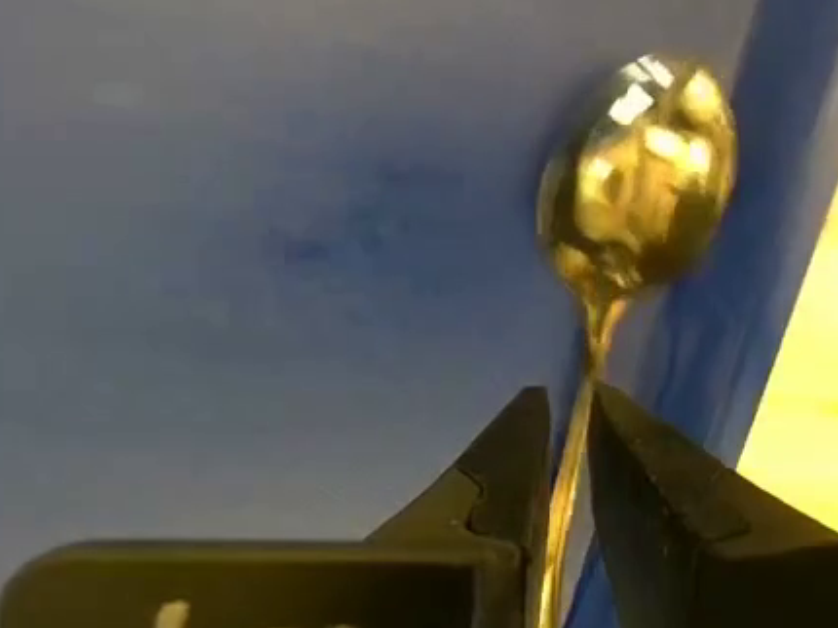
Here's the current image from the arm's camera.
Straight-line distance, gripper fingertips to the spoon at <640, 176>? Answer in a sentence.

The spoon at <640, 176> is located 1.8 in from the end effector's fingertips.

